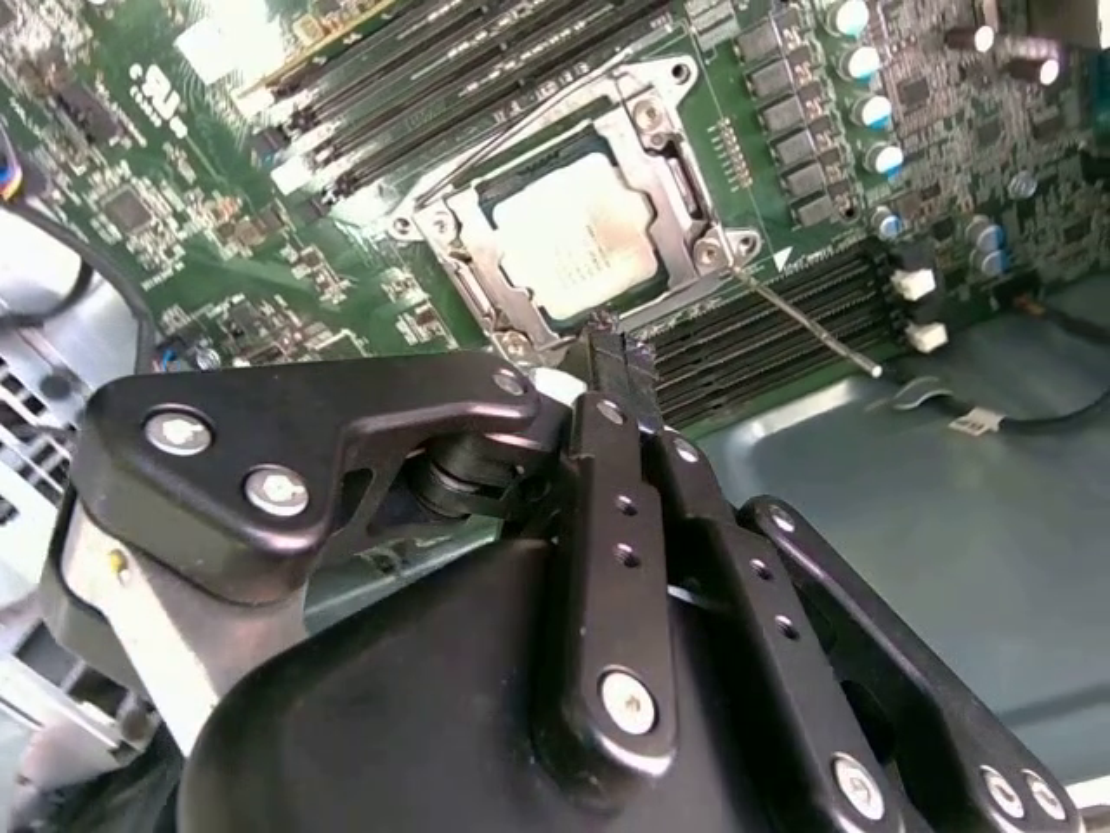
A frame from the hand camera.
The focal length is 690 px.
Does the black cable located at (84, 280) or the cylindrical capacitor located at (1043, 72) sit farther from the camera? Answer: black cable
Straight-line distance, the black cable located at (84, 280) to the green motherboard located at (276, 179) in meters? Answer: 0.094
